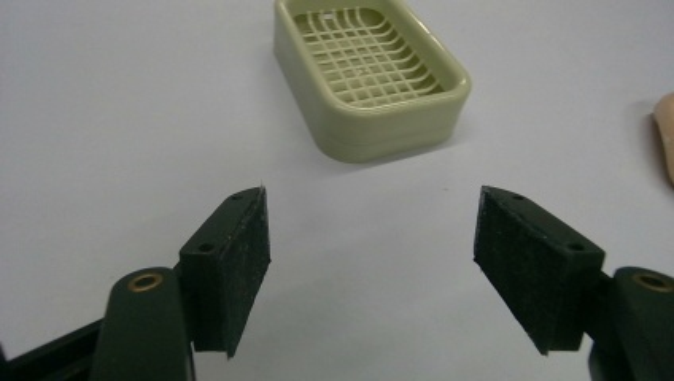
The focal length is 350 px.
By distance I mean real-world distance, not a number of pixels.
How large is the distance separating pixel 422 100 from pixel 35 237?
184mm

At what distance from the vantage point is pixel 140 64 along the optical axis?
0.214 m

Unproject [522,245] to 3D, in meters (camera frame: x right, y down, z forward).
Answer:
(0.043, 0.013, 0.080)

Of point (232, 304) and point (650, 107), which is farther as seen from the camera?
point (650, 107)

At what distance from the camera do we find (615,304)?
0.203 ft

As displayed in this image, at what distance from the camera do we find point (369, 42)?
22.3 centimetres

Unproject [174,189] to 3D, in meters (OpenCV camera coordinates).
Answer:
(-0.078, -0.001, 0.165)

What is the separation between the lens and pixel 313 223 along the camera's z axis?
0.162m

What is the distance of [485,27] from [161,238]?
0.925 feet

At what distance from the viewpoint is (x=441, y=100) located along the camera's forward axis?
0.570 ft

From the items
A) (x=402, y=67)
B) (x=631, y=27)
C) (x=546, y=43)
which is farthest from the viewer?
(x=631, y=27)

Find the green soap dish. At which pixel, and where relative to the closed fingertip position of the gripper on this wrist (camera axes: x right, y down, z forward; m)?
[369, 75], offset (0.009, -0.075, 0.089)

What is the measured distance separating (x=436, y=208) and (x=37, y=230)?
0.591ft

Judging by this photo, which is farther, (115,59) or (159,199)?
(115,59)

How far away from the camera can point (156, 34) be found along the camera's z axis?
0.233 m

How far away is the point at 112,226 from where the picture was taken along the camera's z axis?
0.151m

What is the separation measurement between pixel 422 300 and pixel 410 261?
0.059ft

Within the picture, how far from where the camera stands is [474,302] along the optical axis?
147 mm
